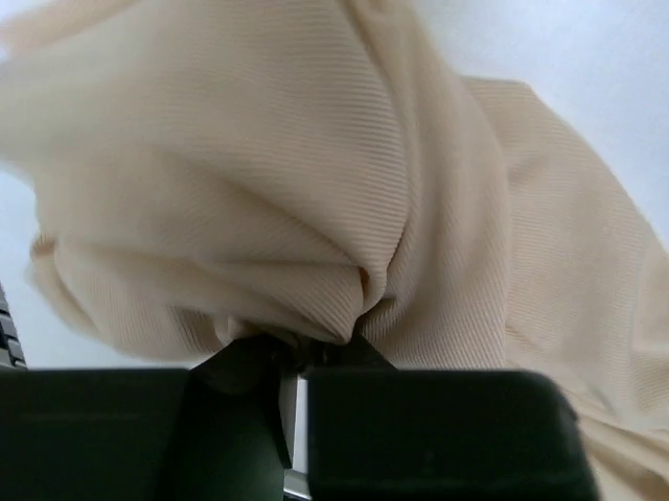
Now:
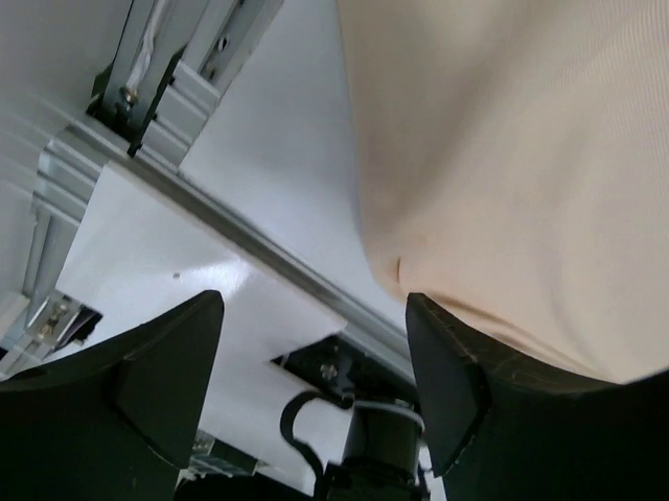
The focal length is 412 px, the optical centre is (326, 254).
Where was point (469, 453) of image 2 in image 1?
on the gripper
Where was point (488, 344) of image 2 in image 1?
on the gripper
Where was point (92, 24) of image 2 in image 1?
out of view
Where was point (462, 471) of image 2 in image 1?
on the gripper
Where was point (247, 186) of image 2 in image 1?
hidden
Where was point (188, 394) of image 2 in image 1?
on the gripper
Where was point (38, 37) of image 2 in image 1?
out of view
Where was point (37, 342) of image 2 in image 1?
out of view
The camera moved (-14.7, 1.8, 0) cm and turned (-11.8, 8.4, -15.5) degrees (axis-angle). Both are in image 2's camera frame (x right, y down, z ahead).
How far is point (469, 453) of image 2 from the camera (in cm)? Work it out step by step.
Match in image 1: it moves with the camera, so can't triangulate
Depth ≈ 8.3 cm
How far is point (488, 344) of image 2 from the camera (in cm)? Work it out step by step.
Match in image 1: it moves with the camera, so can't triangulate
Depth ≈ 9.3 cm
